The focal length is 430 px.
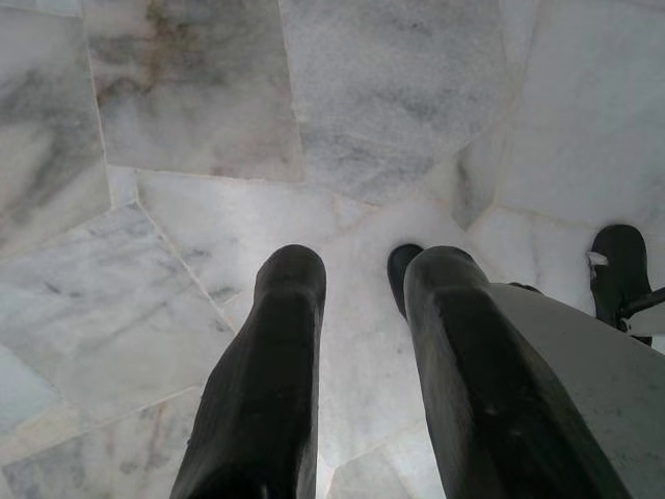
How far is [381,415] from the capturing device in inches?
25.19

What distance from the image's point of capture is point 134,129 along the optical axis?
0.633 metres

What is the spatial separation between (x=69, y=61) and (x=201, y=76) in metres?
0.206

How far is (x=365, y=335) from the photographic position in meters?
0.632

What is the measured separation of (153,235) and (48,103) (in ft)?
0.838

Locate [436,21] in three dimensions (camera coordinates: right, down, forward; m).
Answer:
(0.146, -0.323, 0.593)

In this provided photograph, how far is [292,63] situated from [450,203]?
30.4 cm

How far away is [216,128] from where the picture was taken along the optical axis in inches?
24.51

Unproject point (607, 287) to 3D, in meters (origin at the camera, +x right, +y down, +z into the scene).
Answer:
(0.372, 0.051, 0.570)

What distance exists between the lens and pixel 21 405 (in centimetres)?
68.5

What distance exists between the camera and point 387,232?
0.618 m

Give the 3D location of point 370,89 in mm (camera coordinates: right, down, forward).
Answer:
(53, -230, 606)

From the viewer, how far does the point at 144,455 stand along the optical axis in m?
0.671

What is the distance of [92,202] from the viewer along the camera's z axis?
64.9 cm

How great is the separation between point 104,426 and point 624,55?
94.6 cm

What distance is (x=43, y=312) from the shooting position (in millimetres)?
670

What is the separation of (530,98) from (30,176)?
2.484 ft

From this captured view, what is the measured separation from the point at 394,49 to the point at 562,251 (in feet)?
1.224
